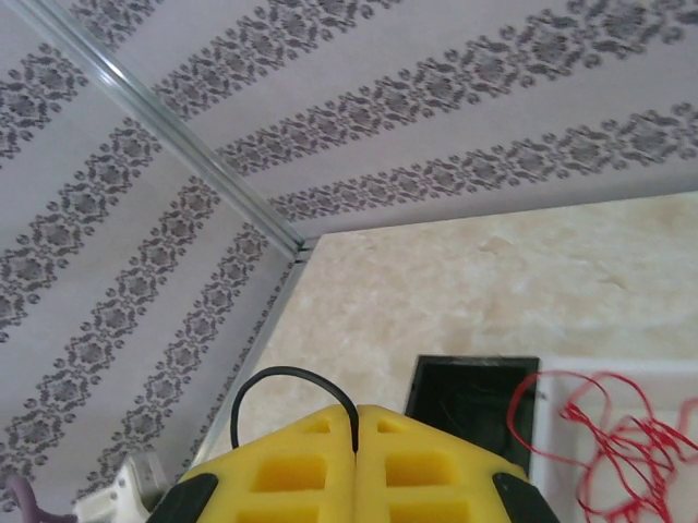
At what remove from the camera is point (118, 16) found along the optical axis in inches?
22.65

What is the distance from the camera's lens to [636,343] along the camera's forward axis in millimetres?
396

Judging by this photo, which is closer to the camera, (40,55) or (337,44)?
(337,44)

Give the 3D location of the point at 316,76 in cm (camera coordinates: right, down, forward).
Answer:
(-4.1, -23.7, 53.5)

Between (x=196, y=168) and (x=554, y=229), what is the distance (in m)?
0.590

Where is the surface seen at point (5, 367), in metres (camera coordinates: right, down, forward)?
(-0.451, 0.134, 0.558)

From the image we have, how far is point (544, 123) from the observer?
467mm

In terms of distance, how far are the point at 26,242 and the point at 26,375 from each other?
0.180 m

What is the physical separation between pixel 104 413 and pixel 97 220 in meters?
0.292

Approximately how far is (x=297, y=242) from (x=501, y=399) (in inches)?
22.19

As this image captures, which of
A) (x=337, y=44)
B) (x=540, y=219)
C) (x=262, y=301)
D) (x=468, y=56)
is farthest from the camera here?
(x=262, y=301)

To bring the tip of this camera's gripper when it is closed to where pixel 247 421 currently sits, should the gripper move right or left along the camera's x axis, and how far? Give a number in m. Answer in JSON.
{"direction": "left", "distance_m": 0.156}

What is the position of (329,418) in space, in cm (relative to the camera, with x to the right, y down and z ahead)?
(-0.4, 3.0, 8.3)

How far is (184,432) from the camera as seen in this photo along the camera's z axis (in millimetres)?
733

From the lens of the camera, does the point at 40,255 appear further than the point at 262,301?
No

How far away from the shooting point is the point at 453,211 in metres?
0.647

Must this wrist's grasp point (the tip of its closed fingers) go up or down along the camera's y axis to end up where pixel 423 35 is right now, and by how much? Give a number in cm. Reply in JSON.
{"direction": "up", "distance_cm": 27.3}

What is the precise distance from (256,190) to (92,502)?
58.0 cm

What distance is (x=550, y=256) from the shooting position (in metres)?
0.506

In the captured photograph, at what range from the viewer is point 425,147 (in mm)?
564

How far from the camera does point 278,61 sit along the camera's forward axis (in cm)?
53.9

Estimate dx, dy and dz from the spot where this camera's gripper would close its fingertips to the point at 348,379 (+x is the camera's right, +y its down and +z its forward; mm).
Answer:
(-2, 118, 486)

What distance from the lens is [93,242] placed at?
0.639 m

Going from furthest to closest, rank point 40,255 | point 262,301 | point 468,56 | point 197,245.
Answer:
point 262,301, point 197,245, point 40,255, point 468,56

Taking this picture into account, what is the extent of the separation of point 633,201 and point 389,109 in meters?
0.303

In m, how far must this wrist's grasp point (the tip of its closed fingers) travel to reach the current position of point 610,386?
0.325

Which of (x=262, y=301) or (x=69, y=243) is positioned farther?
(x=262, y=301)
